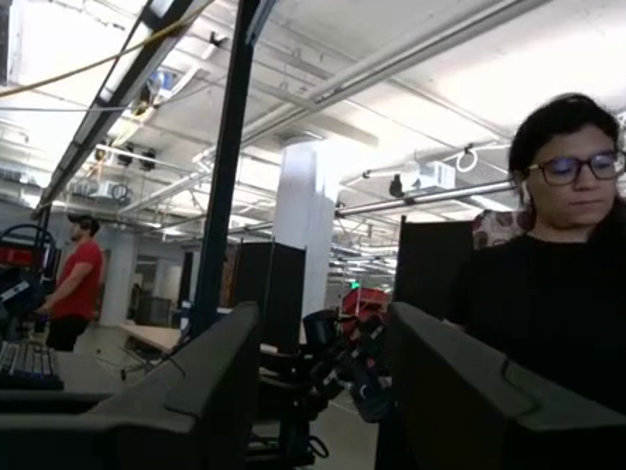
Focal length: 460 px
<question>How far back from the lens is pixel <65, 9>? A rough figure will do. Spell it out.</question>
<answer>Ten feet.</answer>
<question>Which is the far one, pixel <365, 213> or pixel <320, 155>?</question>
<answer>Pixel <365, 213>.</answer>
<question>What distance is pixel <309, 164> from the camera at? A rough figure will do. Spell it out.</question>
<answer>Sixteen feet.</answer>
<question>Determine whether pixel <374, 226> is located at a distance greater than 10 feet from the camera.</question>
<answer>Yes.</answer>
